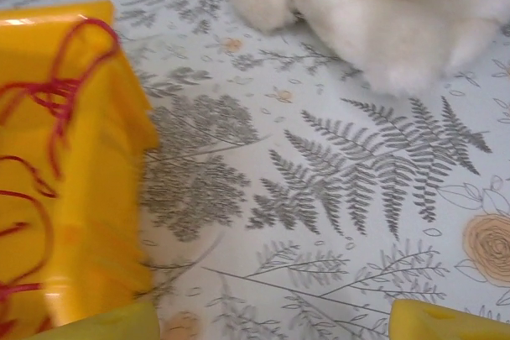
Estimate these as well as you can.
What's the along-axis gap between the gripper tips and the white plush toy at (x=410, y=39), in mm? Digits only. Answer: 117
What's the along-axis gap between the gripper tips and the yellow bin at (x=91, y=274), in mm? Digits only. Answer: 24
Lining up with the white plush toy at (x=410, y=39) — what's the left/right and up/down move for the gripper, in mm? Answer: right 73 and up 72
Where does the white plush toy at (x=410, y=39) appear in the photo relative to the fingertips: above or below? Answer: above
